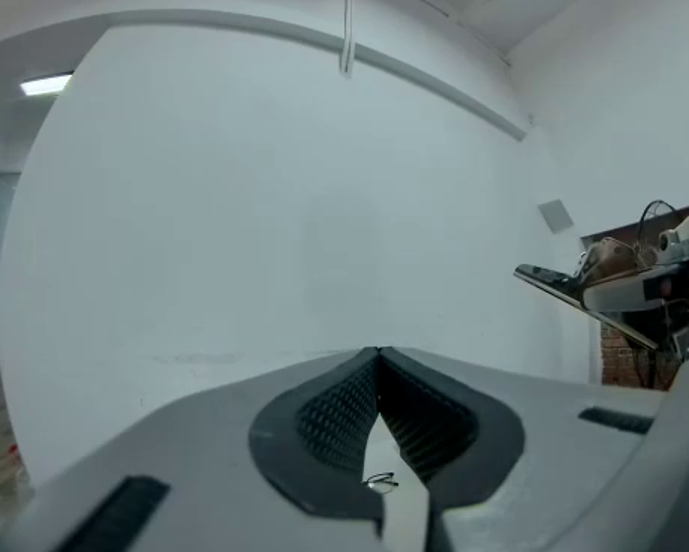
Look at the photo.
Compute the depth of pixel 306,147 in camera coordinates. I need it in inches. 23.2
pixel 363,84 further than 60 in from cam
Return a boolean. false
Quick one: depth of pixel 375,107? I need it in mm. 681
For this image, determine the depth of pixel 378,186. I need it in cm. 65.6
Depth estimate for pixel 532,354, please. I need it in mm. 861
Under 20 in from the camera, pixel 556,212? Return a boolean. false
